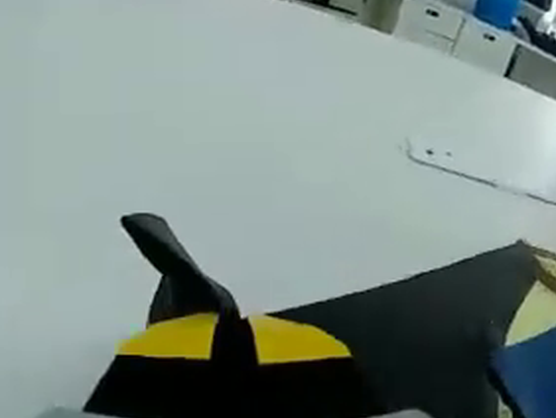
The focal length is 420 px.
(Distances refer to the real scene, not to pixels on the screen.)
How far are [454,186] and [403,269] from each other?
17.7cm

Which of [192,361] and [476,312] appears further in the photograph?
[476,312]

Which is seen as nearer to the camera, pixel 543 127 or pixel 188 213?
pixel 188 213

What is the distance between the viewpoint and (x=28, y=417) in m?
0.164

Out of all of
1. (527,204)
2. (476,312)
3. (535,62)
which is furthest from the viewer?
(535,62)

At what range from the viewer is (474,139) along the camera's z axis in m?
0.570

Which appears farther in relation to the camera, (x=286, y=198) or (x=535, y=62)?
(x=535, y=62)

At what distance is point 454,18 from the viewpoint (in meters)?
2.044

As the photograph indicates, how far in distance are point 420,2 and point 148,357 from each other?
7.851 ft

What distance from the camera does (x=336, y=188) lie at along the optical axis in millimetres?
385

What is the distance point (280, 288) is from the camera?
281mm

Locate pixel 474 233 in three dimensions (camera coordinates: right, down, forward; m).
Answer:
(0.199, 0.031, 0.390)

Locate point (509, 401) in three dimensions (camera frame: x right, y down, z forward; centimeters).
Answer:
(15.7, 13.4, 22.7)

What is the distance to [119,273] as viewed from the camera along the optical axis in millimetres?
250

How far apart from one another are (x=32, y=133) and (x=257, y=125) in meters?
0.226

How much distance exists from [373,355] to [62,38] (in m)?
0.521

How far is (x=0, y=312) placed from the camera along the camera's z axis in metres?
0.198

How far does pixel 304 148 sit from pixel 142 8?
0.430 meters

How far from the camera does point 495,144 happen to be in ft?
1.921

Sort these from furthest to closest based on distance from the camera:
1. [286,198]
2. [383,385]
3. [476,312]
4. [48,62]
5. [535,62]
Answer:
[535,62] > [48,62] > [286,198] > [476,312] > [383,385]

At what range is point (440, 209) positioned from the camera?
406 mm

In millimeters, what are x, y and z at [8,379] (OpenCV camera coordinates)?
(-136, 97, 173)

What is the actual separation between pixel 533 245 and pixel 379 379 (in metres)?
0.266
